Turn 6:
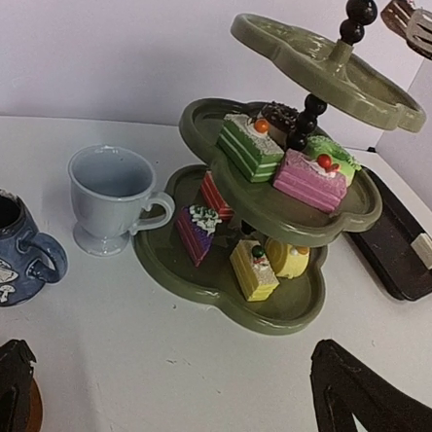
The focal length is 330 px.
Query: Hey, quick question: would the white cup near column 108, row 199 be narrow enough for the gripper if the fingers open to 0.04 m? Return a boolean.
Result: False
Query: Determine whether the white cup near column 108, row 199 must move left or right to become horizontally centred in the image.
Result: right
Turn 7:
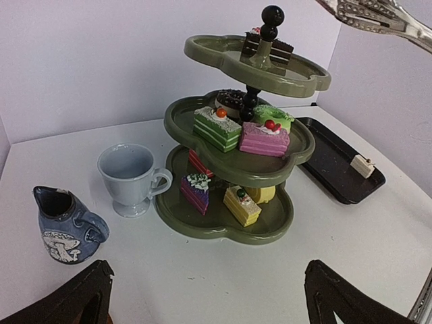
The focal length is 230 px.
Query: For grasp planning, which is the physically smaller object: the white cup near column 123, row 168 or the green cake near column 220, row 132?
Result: green cake
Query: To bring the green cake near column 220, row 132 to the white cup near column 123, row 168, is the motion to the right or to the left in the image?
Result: left
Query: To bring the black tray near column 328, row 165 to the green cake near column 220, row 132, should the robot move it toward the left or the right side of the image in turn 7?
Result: left
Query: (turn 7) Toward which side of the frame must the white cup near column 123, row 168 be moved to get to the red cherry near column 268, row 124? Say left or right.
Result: right
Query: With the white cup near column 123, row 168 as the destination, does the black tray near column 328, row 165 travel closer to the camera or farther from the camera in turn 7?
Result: closer
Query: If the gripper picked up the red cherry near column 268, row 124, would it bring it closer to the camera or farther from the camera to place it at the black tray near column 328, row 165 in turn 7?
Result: farther
